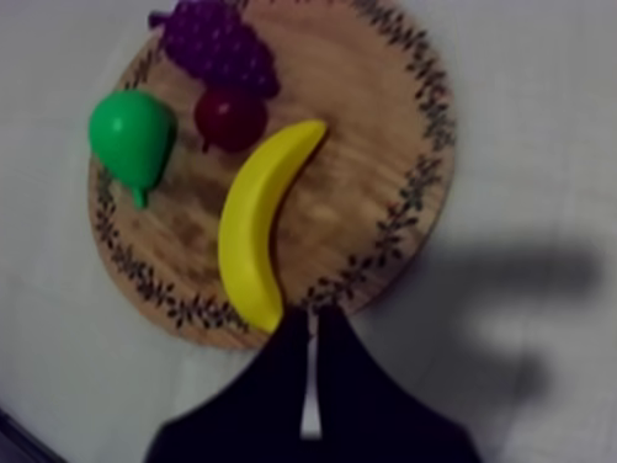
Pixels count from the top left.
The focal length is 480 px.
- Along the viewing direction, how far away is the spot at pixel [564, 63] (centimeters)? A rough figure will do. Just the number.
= 29
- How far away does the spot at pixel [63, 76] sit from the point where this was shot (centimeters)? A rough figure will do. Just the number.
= 45
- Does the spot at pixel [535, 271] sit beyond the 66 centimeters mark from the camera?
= No
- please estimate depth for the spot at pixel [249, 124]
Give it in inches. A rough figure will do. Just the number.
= 13
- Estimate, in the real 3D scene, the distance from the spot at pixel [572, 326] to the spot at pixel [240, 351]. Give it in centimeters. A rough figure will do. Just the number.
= 22
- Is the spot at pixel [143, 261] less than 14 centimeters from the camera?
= No
